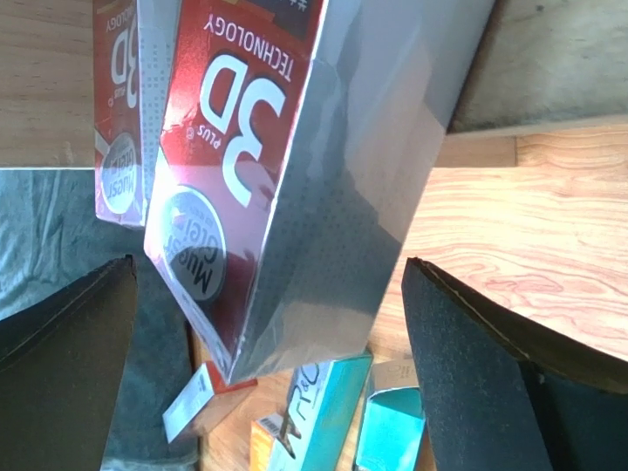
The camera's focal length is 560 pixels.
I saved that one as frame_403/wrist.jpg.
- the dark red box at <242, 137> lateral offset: Left: 0.5 centimetres
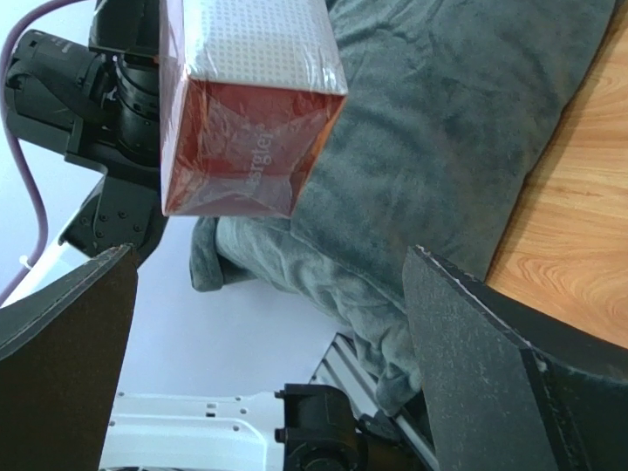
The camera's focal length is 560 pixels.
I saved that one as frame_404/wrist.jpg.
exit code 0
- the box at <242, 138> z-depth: 13.8 centimetres
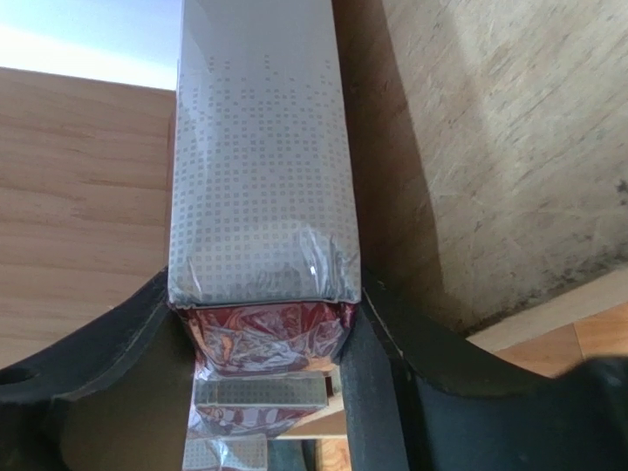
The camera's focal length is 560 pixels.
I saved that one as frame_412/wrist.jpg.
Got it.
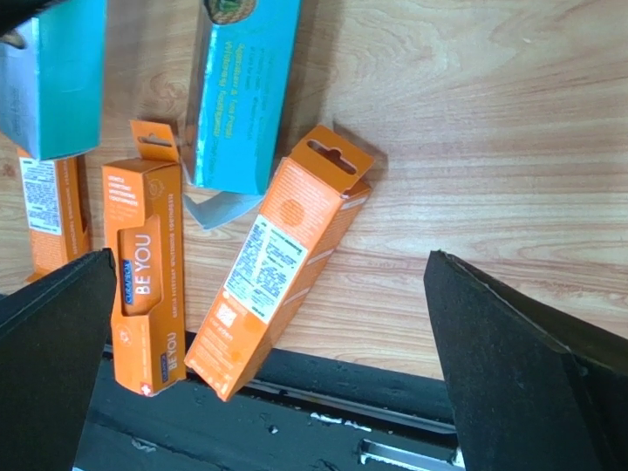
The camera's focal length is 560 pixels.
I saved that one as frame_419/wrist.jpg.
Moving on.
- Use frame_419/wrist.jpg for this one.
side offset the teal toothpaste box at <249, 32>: Left: 0.9 centimetres
